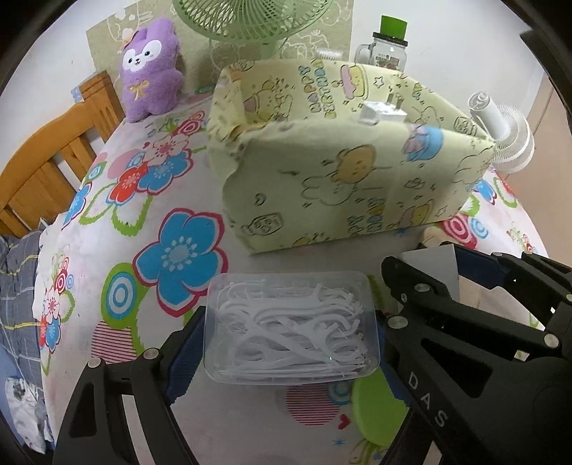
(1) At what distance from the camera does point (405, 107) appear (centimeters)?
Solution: Its depth is about 18.0 cm.
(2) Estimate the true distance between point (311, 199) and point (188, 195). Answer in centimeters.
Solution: Roughly 14.1 cm in a straight line.
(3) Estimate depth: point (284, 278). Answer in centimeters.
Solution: 12.5 cm, roughly.
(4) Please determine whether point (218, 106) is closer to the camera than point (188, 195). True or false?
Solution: True
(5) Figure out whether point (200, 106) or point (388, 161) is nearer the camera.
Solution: It looks like point (388, 161) is nearer.
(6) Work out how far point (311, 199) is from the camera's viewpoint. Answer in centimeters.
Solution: It's 11.3 cm away.
